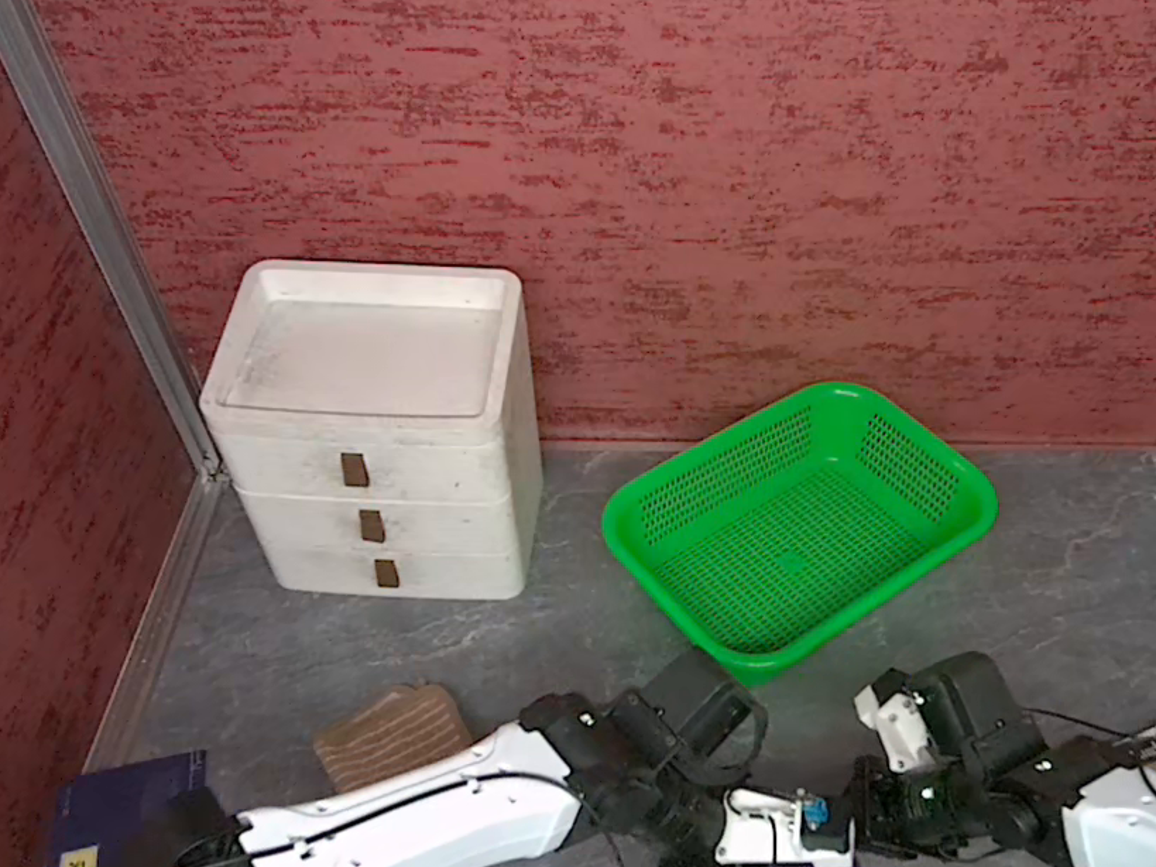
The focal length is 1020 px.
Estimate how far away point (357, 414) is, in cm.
91.4
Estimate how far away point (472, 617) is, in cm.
108.0
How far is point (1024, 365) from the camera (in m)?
1.176
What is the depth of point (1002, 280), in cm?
108.4
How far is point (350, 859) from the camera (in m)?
0.478
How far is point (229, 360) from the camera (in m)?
0.952
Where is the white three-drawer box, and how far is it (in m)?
(378, 427), 0.903 m
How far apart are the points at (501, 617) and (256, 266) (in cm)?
42.6
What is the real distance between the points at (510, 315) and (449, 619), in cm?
32.4
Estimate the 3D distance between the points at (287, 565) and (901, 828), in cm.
67.6
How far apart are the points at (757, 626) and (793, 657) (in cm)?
12.9
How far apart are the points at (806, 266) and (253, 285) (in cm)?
55.8
